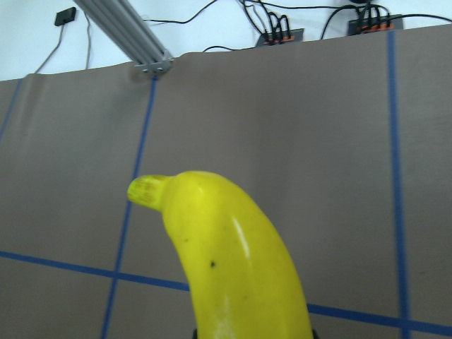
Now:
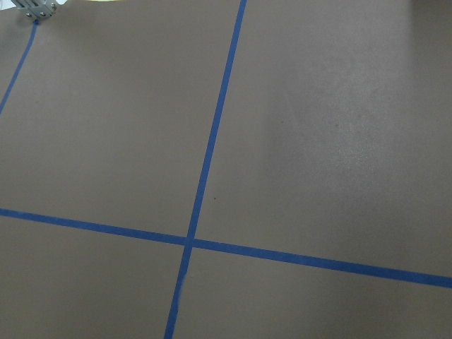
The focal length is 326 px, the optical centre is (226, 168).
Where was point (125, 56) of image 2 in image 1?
[266, 108]
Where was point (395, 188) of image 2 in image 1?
out of view
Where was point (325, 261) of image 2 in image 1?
out of view
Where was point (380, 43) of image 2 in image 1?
out of view
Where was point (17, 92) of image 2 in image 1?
[150, 153]
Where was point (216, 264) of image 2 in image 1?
out of view
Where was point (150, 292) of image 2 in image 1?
out of view
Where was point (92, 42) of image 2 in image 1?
[222, 95]
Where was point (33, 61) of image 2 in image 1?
[160, 119]
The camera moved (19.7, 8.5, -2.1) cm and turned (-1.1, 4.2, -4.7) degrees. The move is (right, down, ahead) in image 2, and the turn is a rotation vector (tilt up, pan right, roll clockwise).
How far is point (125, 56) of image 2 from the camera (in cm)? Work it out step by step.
Match in image 1: (266, 108)
Lens distortion: small
Without the rotation = (266, 108) rotated by (1.1, -4.2, 4.7) degrees = (247, 104)
Parallax in x = 247 - 125 = 122 px
Pixels from centre = 247 - 226 = 21 px
Depth = (focal length * move right - pixels from centre * move ahead) / parallax = (326 * 19.7 - 21 * (-2.1)) / 122 = (6422.2 - (-44.1)) / 122 = 6466.3 / 122 = 53.0 cm
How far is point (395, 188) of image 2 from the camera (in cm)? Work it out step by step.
Match in image 1: out of view, so can't triangulate
Depth by eye ≈ 35.7 cm
